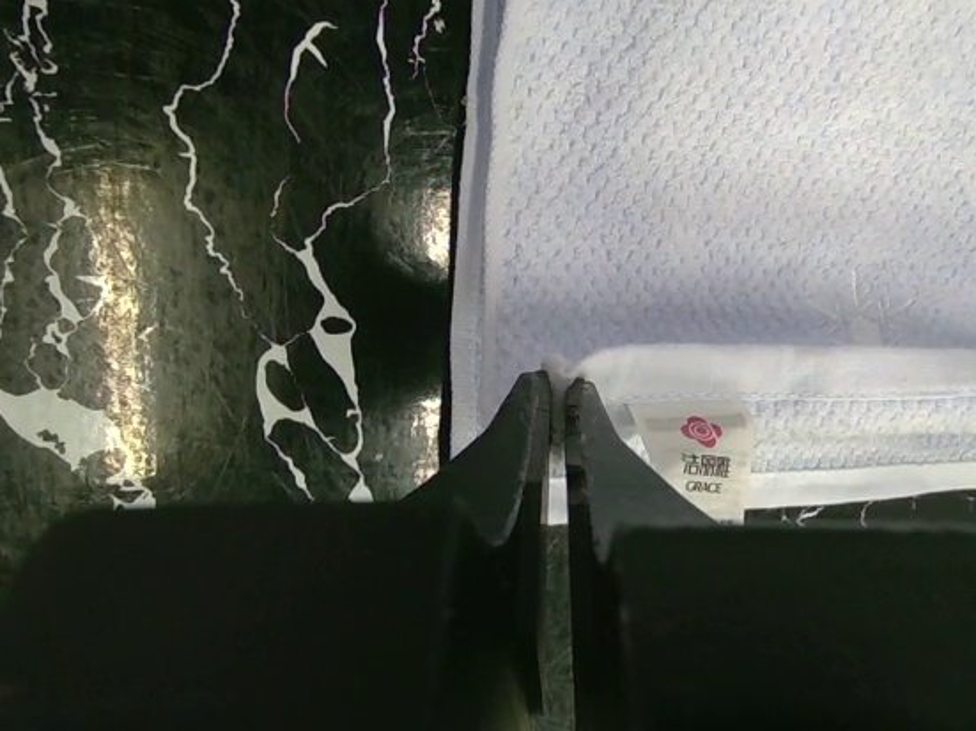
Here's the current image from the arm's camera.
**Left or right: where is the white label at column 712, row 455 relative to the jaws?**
Right

